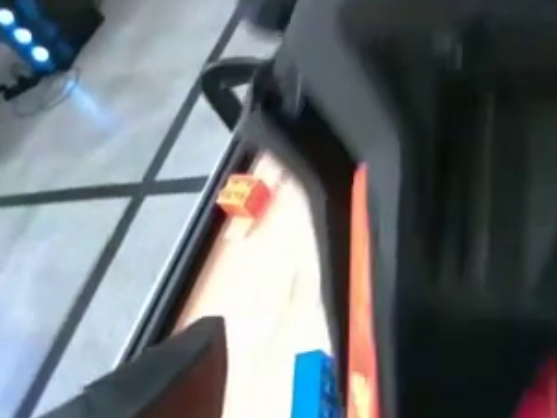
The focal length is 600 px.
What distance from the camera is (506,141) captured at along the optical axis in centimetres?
7.7

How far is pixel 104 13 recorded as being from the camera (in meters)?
3.91

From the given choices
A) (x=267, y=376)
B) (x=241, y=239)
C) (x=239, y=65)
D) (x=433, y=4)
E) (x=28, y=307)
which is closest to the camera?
(x=433, y=4)

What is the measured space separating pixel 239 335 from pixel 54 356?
1.76 m

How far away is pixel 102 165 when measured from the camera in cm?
268.6

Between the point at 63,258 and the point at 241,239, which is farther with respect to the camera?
the point at 63,258

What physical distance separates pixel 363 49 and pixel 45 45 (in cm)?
375.9

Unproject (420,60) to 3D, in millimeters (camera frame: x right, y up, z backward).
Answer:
(18, 19, -76)

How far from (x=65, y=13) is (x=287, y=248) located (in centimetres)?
351.6

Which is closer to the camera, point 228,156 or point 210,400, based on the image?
point 210,400

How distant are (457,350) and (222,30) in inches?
119.39

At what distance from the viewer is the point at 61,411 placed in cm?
7.1

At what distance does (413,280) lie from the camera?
0.08 m

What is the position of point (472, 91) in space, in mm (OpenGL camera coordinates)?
(25, 15, -76)

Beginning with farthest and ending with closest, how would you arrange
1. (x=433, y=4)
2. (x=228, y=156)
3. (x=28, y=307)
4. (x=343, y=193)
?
(x=28, y=307) → (x=228, y=156) → (x=343, y=193) → (x=433, y=4)

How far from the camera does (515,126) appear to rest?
0.252ft

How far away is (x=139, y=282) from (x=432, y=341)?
2027 millimetres

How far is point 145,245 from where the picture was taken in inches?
84.93

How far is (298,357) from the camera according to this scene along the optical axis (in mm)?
372

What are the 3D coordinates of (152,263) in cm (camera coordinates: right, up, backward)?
(-42.2, -18.8, -206.8)

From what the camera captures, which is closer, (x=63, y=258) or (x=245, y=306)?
(x=245, y=306)

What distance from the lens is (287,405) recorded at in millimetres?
392
